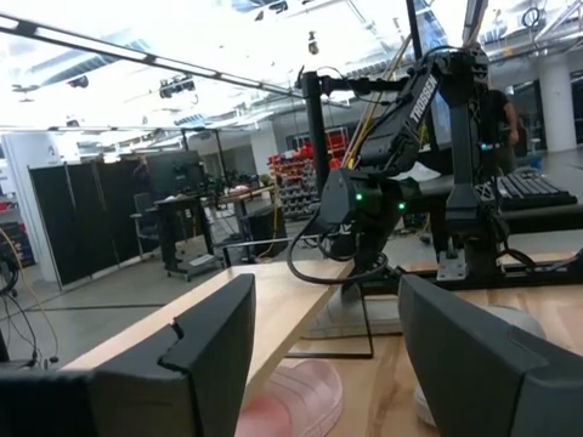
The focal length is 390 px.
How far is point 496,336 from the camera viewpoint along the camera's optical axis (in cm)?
6.9

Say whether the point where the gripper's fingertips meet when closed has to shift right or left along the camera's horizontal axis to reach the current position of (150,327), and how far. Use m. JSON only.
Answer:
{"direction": "left", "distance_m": 0.174}

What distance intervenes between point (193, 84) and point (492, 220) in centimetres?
491.9

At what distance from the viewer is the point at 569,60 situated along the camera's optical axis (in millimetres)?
4006

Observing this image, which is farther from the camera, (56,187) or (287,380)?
(56,187)

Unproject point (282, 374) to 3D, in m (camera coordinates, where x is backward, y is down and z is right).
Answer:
(-0.471, 0.188, -0.011)

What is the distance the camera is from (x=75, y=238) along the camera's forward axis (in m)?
4.62

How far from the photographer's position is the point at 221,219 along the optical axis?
15.205 feet

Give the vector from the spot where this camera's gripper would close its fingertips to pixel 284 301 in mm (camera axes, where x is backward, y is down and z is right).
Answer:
(-325, 72, -18)

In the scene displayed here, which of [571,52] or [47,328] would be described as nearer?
[47,328]

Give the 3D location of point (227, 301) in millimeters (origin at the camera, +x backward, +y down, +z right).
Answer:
(-86, 18, -14)

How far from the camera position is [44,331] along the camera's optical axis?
3.03 metres

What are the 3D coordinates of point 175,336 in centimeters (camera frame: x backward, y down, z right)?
(-6.9, 2.1, -2.0)

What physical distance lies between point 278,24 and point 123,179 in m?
2.70

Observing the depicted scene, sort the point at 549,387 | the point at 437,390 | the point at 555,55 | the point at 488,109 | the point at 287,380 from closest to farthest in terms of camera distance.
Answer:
the point at 549,387 → the point at 437,390 → the point at 287,380 → the point at 488,109 → the point at 555,55

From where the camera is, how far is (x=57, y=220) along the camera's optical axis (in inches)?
176.85

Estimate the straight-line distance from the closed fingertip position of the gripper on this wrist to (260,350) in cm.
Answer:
24.1

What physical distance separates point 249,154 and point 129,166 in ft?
5.18

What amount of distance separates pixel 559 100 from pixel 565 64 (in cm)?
35.9

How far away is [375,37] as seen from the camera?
4.58 m

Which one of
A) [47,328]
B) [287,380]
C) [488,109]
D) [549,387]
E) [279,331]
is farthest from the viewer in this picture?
[47,328]

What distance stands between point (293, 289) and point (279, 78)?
4787 millimetres

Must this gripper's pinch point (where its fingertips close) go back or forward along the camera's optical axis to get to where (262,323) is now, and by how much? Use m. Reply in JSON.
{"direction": "forward", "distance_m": 0.281}

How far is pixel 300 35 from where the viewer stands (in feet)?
14.92

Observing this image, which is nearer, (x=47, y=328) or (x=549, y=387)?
(x=549, y=387)

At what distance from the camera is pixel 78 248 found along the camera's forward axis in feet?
15.19

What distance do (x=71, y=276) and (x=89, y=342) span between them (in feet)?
7.13
